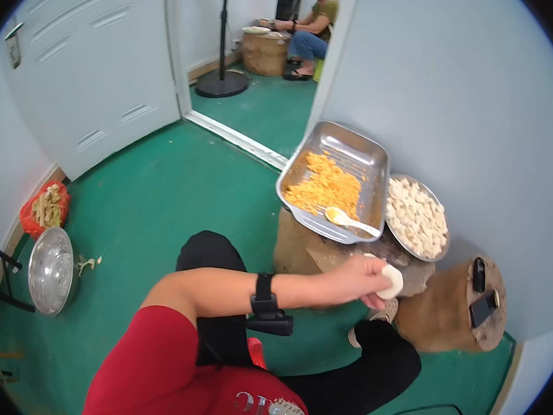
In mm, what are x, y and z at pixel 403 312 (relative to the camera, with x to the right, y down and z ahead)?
(525, 430, 681)

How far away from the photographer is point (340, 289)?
25.4 centimetres

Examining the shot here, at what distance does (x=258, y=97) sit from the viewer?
4.868 feet

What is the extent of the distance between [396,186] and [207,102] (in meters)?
1.400

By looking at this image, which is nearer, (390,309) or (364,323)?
(364,323)

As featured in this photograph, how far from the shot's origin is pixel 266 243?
0.854 metres

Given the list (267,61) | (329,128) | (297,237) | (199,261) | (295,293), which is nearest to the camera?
(295,293)

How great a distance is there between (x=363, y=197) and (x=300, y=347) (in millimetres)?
607

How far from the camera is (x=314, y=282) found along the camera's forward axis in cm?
25.7

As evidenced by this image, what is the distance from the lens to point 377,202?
0.486 m

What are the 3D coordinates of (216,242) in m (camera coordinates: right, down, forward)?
(-0.108, 0.064, 0.373)

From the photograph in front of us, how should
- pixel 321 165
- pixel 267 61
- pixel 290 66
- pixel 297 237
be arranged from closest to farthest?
pixel 297 237
pixel 321 165
pixel 267 61
pixel 290 66

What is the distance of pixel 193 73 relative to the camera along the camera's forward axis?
1427 millimetres

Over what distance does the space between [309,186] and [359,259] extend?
268mm

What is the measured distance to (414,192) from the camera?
0.531m

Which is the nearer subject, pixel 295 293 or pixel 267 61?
pixel 295 293

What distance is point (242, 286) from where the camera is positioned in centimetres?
26.9

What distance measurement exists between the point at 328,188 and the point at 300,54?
5.617ft

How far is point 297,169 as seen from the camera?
515 millimetres

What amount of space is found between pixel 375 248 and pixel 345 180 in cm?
18.7

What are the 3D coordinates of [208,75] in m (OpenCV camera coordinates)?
(-0.566, -1.110, 1.465)

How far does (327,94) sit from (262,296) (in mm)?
592

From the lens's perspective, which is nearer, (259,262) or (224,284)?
(224,284)
